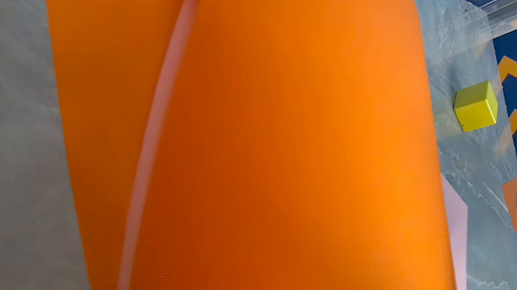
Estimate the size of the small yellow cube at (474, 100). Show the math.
True span ≈ 4.0 cm
Edges: (469, 86), (483, 127)
Span in the image = √((483 − 469)² + (127 − 86)²) = 43 px
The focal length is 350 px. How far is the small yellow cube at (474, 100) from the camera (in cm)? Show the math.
Distance from the camera = focal length × true span / span in the image = 350 × 4.0 / 43 = 32.6 cm
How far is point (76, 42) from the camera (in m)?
0.10
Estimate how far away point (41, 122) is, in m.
0.09
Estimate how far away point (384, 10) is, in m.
0.12
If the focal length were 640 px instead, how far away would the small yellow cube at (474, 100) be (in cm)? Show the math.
Distance from the camera = focal length × true span / span in the image = 640 × 4.0 / 43 = 59.5 cm
